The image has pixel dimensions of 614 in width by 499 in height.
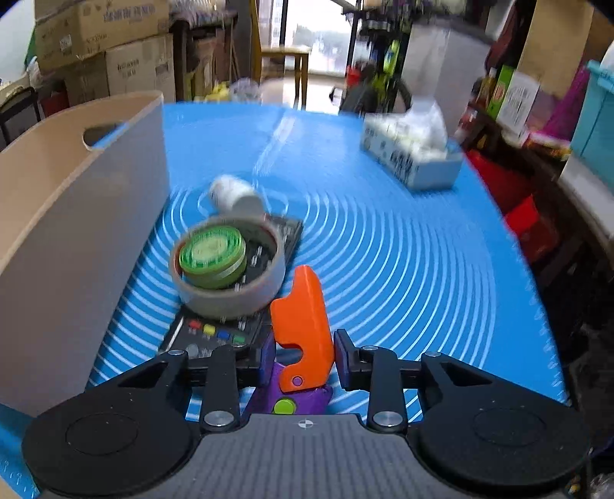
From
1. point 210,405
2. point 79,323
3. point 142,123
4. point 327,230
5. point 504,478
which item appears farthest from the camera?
point 327,230

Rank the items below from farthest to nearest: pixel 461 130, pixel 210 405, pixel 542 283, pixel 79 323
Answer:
pixel 461 130, pixel 542 283, pixel 79 323, pixel 210 405

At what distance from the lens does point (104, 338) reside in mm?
176

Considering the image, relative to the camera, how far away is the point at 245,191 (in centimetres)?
22.8

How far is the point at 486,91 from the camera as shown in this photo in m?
0.830

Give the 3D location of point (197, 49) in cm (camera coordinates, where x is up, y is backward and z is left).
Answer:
(111.3, -104.8, 55.0)

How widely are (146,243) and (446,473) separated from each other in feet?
0.920

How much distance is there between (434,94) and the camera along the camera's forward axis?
3.555 feet

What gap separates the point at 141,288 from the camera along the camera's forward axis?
212 millimetres

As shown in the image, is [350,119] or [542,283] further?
[542,283]

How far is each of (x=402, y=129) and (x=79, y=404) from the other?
42.2 cm

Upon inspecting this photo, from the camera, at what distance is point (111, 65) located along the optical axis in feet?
1.830

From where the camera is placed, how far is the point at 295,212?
29.2 cm

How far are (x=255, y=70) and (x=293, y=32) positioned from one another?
1.235m

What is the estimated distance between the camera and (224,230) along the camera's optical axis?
0.206 m

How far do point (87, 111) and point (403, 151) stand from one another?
0.395 metres

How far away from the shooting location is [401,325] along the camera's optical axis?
0.700 feet

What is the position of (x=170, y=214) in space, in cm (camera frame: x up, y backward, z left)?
(5.8, -27.3, 14.3)

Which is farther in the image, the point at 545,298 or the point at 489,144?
the point at 489,144

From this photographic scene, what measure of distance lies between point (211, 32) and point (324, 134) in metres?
1.423

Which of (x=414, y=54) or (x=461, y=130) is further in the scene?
(x=414, y=54)

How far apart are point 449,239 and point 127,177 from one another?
0.315 metres

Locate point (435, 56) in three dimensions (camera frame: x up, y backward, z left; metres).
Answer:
(1.050, -1.013, -0.631)
